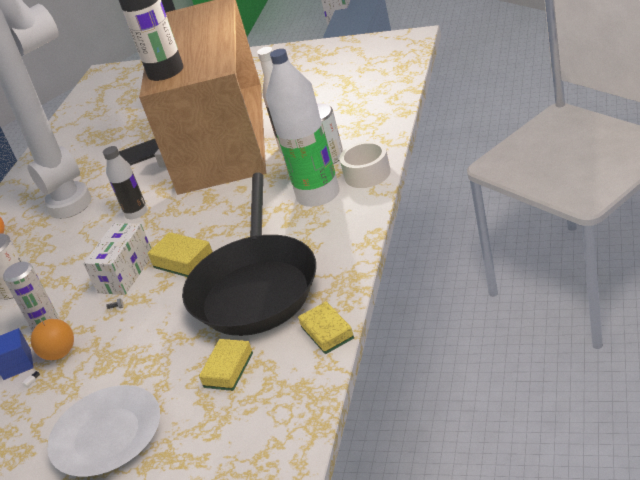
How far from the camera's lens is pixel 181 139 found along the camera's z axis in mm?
1959

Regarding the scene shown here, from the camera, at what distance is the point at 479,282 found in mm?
3026

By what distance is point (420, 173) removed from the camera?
3570 millimetres

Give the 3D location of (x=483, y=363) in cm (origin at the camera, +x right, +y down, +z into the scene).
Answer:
(46.1, 34.8, 275.3)

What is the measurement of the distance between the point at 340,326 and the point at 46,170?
79.3cm

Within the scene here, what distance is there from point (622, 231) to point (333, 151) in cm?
143.4

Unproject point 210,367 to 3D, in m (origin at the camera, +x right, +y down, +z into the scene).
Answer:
(-0.174, 0.202, 1.549)

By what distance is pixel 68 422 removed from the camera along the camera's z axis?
5.083ft

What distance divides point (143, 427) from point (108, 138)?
0.986m

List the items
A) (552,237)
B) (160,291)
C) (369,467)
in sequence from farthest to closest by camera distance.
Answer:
(552,237) > (369,467) > (160,291)

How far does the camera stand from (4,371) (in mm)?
1678

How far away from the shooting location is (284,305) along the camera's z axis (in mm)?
1667

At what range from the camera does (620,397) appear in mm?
2547

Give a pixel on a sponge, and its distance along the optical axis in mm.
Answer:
[178,253], 1800 mm

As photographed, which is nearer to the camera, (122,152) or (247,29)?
(122,152)

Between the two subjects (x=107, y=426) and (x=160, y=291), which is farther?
(x=160, y=291)

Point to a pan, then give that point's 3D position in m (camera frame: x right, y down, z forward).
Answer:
(251,279), at (-0.122, 0.071, 1.745)

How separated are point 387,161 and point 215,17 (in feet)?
1.758

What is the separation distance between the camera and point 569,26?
2.662 meters
